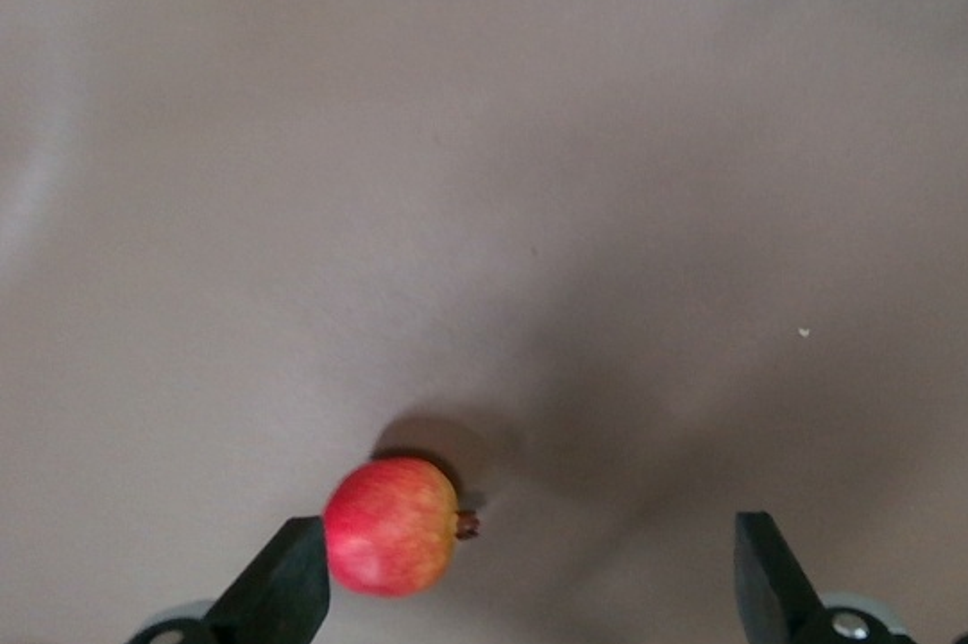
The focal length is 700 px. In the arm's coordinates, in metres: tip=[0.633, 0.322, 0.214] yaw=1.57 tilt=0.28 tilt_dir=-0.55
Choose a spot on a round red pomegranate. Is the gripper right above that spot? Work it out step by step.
Round red pomegranate: pixel (390, 519)
Where the gripper would land: (611, 246)
Gap right in the picture ~ -0.110 m
Gap up in the picture ~ -0.134 m
Picture right, in the arm's axes = (cos(yaw), sin(yaw)) = (cos(1.57), sin(1.57)) = (0.001, 1.000)
Picture up, in the arm's axes = (-sin(yaw), cos(yaw)) = (-1.000, 0.001)
Move = gap right * picture right + gap up * picture up = -0.110 * (0.001, 1.000) + (-0.134) * (-1.000, 0.001) = (0.134, -0.110) m
Goal = tip + move = (0.633, 0.322) + (0.134, -0.110) = (0.767, 0.212) m
Distance to move = sqrt(0.134**2 + (-0.110)**2) = 0.173 m
Lined up (within 0.02 m)? 0.173 >= 0.02, so no
